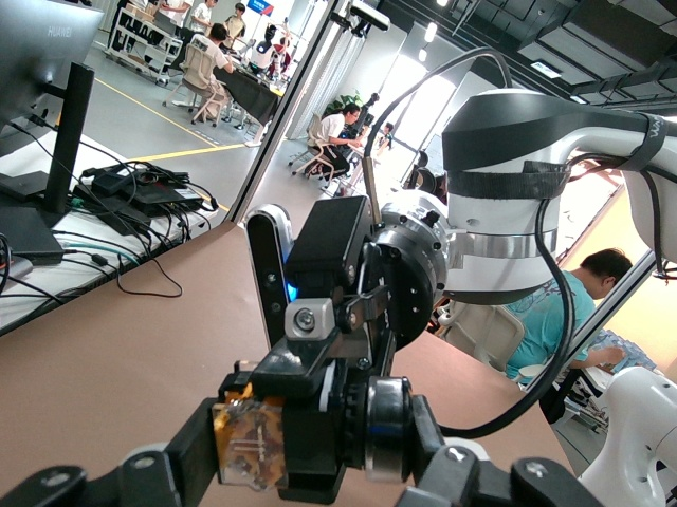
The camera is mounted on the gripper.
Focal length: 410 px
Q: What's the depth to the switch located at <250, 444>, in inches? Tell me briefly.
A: Along the camera's viewing axis, the switch located at <250, 444> is 5.1 inches out.
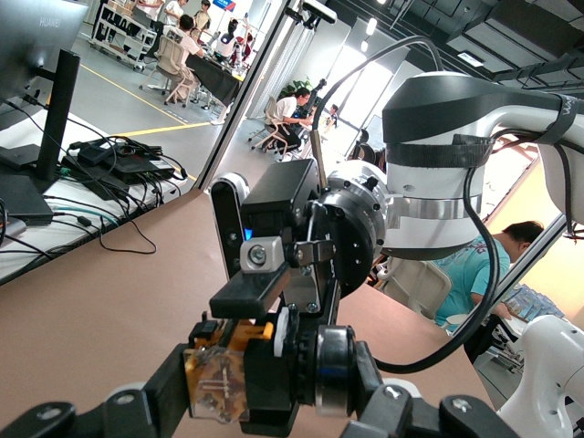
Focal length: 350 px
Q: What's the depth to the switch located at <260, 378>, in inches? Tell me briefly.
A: Along the camera's viewing axis, the switch located at <260, 378> is 4.9 inches out.
